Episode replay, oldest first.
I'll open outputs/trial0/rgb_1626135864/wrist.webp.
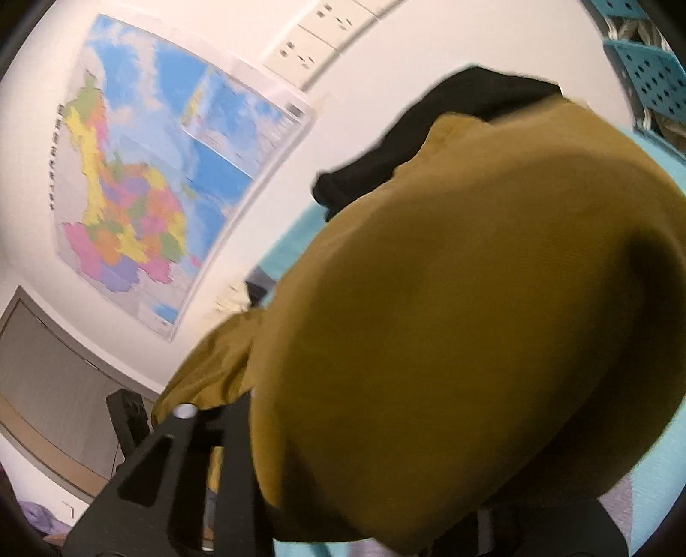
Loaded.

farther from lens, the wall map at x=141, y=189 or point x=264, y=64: the wall map at x=141, y=189
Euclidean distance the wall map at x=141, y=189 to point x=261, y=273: 33.7 cm
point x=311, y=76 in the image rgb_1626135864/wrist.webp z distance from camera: 28.3 cm
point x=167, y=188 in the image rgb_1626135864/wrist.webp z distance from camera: 41.2 cm
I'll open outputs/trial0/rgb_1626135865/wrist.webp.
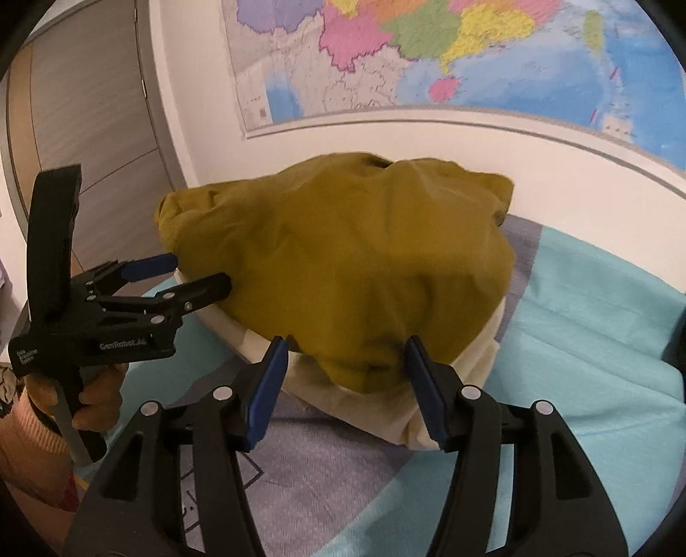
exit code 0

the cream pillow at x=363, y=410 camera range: 12.3 cm
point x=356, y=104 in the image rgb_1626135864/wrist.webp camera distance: 31.2 cm
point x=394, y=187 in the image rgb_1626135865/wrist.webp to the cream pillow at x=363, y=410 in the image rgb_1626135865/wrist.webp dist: 12.1 cm
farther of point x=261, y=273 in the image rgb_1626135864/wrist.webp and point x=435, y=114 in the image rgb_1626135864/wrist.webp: point x=261, y=273 in the image rgb_1626135864/wrist.webp
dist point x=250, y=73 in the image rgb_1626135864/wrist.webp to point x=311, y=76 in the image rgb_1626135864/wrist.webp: 9.3 cm
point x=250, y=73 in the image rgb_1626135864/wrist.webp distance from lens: 27.6 cm
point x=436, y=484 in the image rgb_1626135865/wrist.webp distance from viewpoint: 11.1 cm
